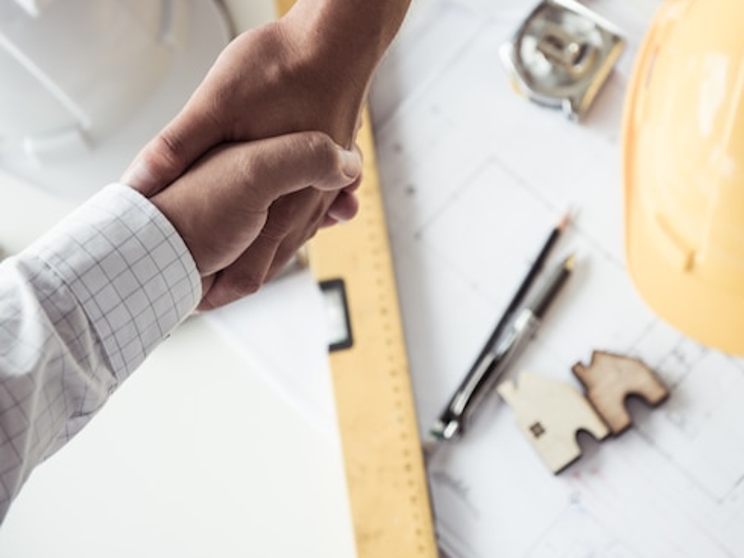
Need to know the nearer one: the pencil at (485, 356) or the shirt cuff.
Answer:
the shirt cuff
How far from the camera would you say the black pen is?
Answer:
84.4 centimetres
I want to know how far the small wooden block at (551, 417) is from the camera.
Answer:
82.7 centimetres
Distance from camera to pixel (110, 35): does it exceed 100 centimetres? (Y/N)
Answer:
N
